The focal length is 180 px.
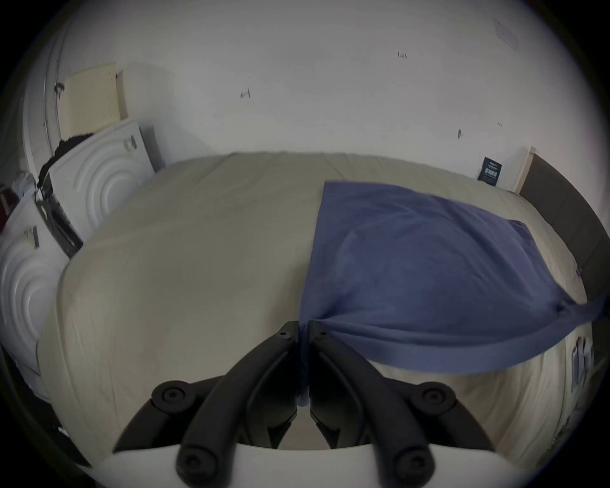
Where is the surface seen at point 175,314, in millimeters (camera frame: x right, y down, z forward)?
(-168, 90, 182)

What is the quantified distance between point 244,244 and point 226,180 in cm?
25.7

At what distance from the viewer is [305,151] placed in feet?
2.063

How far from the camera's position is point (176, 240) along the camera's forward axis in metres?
0.274

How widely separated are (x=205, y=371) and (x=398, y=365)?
20.1 cm

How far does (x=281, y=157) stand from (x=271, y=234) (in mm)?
375

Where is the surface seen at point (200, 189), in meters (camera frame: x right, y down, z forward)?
(-0.267, -0.142, 0.400)

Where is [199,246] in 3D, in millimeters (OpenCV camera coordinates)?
(-173, 3, 263)

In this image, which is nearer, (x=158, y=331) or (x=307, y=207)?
(x=158, y=331)

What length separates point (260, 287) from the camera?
215mm

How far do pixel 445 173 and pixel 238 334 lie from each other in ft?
2.721

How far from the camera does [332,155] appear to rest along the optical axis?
56.2 centimetres

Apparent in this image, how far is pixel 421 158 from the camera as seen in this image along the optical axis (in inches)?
22.81

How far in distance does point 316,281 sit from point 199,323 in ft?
0.497

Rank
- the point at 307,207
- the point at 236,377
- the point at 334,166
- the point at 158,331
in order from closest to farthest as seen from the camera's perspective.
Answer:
1. the point at 236,377
2. the point at 158,331
3. the point at 307,207
4. the point at 334,166

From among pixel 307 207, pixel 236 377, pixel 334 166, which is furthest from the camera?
pixel 334 166

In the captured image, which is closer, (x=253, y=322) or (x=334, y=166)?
(x=253, y=322)

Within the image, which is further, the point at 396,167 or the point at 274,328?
the point at 396,167

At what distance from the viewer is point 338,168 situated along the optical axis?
1.554ft

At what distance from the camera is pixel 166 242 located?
26.8cm

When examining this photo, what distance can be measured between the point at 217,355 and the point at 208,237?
191 mm

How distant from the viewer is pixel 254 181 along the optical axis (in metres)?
0.412

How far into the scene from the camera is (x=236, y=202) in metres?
0.347
